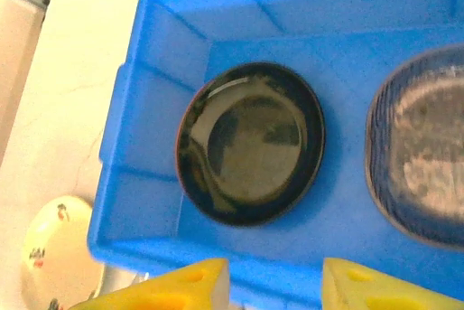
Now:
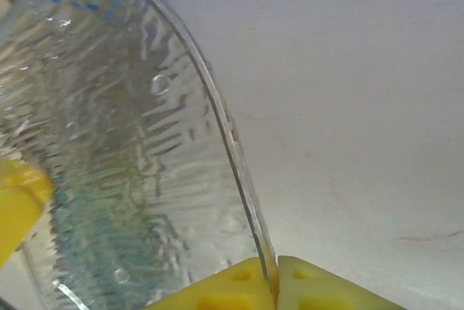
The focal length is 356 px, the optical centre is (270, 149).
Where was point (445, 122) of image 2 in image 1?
out of view
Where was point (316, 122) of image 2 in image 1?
out of view
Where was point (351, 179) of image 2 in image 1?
out of view
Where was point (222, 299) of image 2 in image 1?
moved
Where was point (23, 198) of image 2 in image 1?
out of view
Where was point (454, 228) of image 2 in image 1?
out of view
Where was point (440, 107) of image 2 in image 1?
out of view
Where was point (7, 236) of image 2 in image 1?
out of view
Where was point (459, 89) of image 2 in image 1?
out of view
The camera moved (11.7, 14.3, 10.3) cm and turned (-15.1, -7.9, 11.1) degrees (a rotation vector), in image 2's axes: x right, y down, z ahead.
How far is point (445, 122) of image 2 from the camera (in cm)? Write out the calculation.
Same point in image 1: out of view, so can't triangulate
Depth ~ 15.4 cm
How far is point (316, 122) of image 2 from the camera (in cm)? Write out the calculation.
Same point in image 1: out of view, so can't triangulate
Depth ~ 18.8 cm
